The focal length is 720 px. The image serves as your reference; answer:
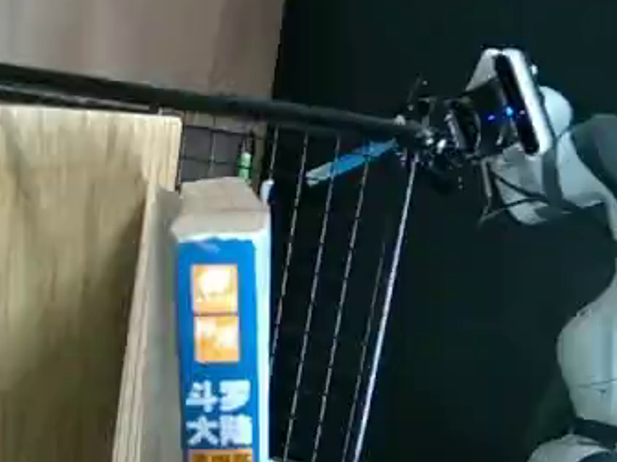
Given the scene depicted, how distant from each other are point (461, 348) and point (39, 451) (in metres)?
1.266

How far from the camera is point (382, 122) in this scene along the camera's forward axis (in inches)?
7.22

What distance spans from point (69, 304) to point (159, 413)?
0.158ft

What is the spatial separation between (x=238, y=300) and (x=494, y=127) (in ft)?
1.960

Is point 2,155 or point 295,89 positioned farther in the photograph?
point 295,89

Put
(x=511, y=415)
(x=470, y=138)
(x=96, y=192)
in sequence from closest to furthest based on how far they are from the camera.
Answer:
(x=96, y=192) < (x=470, y=138) < (x=511, y=415)

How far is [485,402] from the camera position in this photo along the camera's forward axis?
139.9 centimetres

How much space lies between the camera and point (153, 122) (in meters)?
0.246

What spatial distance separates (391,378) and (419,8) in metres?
0.689

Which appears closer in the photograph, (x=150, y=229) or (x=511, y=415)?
(x=150, y=229)

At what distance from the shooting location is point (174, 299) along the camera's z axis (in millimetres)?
120

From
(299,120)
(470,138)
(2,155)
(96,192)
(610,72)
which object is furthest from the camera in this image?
(610,72)

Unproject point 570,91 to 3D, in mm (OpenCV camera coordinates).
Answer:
(454, -240, 1302)

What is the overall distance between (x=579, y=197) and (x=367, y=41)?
2.105 ft

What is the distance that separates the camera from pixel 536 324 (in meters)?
1.369

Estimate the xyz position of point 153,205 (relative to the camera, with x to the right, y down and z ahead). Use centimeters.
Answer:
(-5.6, -0.9, 25.9)

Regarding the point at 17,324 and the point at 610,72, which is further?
the point at 610,72

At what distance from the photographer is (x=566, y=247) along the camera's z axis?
134.5cm

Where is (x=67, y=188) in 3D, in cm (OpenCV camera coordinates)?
(-6.3, -1.1, 18.7)

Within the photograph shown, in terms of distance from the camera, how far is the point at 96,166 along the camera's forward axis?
20.4cm

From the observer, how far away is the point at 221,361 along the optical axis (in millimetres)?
118

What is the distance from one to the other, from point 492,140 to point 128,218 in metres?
0.507

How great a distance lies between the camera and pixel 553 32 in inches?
50.99
